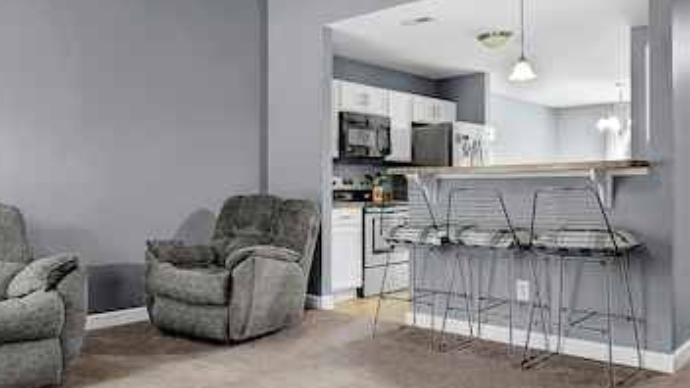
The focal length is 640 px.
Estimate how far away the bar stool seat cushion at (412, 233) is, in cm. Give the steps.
Endpoints: (386, 234), (446, 237)
Real size ≈ 37.4 cm
Size in the image = √((446 - 386)² + (237 - 234)²) = 60 px
Distance from the camera = focal length · real size / size in the image = 640 · 37.4 / 60 = 398.9 cm
